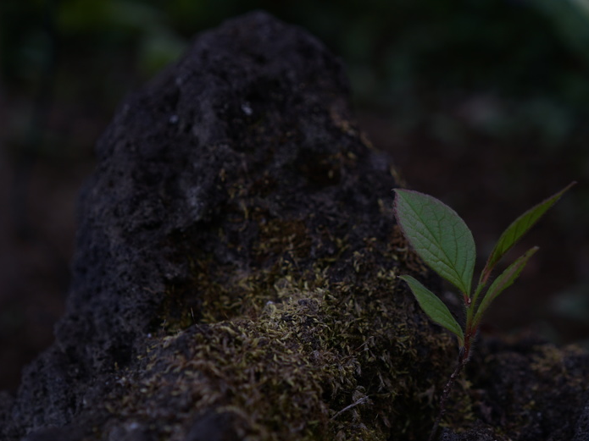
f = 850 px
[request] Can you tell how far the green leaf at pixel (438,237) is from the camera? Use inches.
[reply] 10.3 in.
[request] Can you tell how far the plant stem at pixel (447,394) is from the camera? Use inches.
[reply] 10.7 in.
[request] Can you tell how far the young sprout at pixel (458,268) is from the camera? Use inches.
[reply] 10.3 in.
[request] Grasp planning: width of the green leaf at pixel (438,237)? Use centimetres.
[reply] 1.7 cm.
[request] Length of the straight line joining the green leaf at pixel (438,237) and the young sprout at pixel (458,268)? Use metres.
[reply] 0.012 m.
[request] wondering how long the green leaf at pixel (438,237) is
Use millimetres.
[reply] 38 mm.
